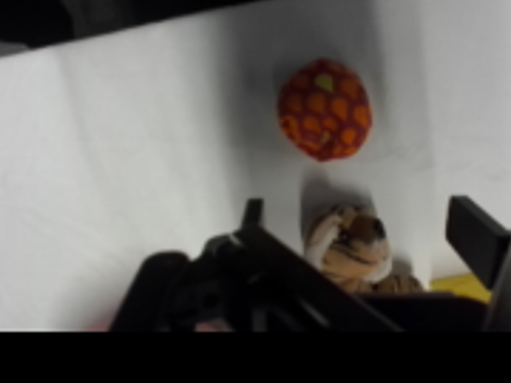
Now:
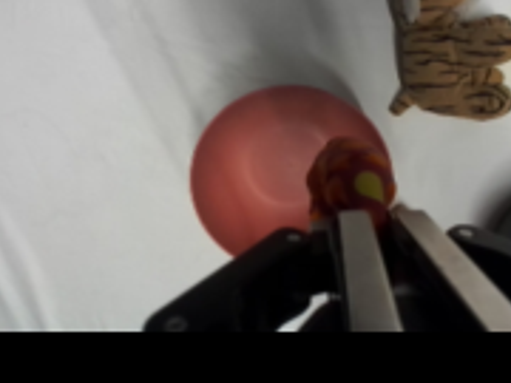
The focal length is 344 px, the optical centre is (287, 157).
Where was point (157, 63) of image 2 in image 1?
[25, 238]
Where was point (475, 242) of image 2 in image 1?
on the gripper
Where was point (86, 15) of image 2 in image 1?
out of view
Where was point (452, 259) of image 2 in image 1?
on the gripper
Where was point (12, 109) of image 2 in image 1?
out of view
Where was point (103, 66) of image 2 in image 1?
out of view
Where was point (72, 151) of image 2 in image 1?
out of view
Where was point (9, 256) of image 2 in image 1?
out of view
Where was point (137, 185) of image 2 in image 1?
out of view
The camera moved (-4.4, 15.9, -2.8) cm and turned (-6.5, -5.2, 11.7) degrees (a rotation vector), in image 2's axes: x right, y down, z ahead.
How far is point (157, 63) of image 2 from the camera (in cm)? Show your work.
Match in image 1: (25, 238)
Lens distortion: small
With the camera's turn undone = (25, 238) rotated by (6.5, 5.2, -11.7) degrees = (93, 238)
Parallax in y = 238 − 63 = 175 px
Pixels from centre = 238 − 157 = 81 px
Depth = (focal length × move down − pixels from centre × move ahead) / parallax = (344 × 15.9 − 81 × (-2.8)) / 175 = (5469.6 − (-226.8)) / 175 = 5696.4 / 175 = 32.6 cm
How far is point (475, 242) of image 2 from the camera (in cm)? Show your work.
Match in image 1: it moves with the camera, so can't triangulate
Depth ≈ 10.1 cm
